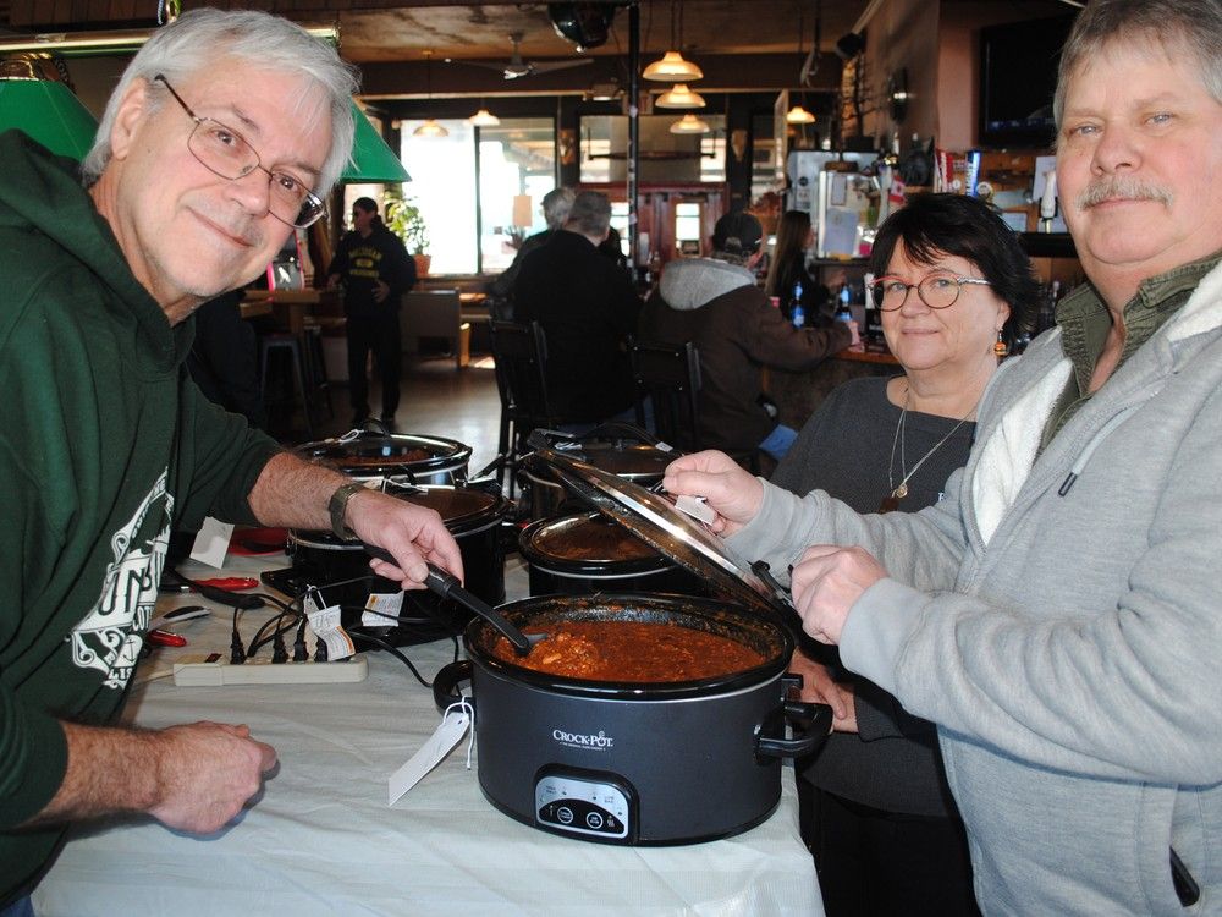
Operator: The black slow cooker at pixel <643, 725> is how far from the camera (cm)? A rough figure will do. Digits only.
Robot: 161
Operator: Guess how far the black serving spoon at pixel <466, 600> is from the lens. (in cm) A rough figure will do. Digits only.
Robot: 177
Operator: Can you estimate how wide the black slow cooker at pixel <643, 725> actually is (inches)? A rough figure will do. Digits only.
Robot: 13
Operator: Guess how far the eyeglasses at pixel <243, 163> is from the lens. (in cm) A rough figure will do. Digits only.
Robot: 175
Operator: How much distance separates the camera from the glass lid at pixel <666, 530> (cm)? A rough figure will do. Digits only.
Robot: 175
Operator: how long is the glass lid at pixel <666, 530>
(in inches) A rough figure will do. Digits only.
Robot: 13
